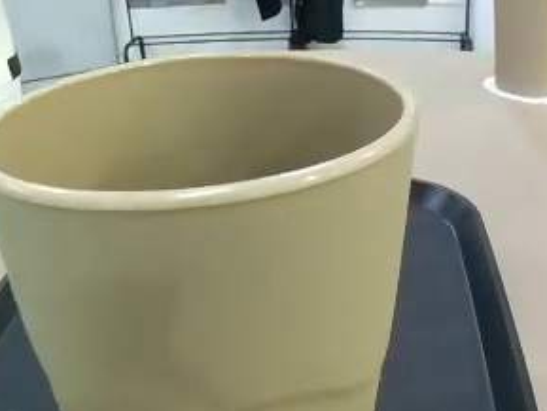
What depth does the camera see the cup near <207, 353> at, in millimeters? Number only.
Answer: 109
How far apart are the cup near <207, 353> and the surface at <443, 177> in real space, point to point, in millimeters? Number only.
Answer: 409
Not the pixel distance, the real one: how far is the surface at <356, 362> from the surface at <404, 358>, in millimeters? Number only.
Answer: 192
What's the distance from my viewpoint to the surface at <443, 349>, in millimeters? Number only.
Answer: 312
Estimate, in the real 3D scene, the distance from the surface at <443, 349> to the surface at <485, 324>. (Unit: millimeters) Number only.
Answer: 26
